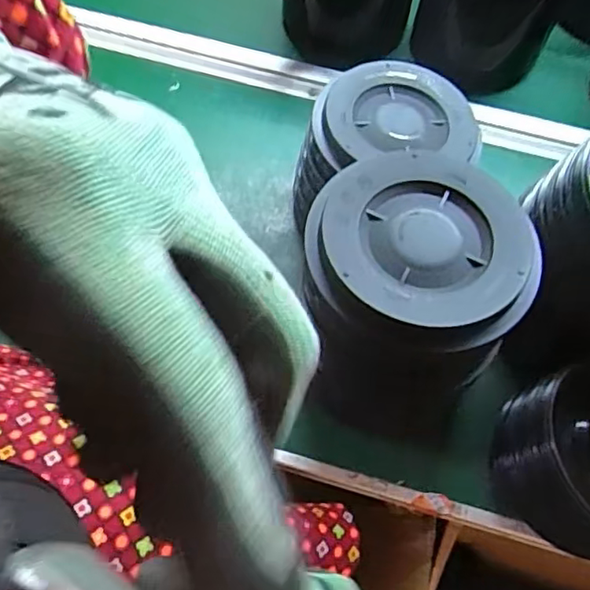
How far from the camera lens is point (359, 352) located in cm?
40.7

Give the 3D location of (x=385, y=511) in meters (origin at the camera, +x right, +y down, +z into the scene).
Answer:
(0.066, 0.160, 0.435)

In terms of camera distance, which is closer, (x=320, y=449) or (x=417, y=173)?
(x=417, y=173)

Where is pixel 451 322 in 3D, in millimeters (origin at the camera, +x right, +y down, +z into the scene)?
(74, 13, 280)

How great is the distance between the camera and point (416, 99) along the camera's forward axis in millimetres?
432

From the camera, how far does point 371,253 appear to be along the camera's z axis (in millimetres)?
304

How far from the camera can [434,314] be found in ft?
0.92

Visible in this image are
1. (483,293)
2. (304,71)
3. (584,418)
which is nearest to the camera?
(483,293)

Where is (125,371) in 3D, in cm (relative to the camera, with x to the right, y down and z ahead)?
(-2.5, 1.1, 8.6)

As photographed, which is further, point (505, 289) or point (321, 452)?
point (321, 452)

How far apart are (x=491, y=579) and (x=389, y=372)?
1.073 feet

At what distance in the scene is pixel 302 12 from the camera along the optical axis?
587 millimetres

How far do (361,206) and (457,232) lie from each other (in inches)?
2.07

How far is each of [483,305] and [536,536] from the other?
0.20 m

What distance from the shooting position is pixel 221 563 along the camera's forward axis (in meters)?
0.10

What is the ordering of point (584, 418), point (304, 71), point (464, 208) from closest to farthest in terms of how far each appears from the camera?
point (464, 208), point (584, 418), point (304, 71)

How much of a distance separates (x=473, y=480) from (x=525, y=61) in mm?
427

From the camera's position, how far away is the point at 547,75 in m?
0.60

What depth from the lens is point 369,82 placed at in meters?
0.43

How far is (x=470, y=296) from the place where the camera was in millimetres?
289

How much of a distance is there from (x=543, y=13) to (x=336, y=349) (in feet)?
1.39

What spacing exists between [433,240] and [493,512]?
209 millimetres

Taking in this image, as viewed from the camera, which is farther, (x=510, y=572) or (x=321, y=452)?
(x=510, y=572)
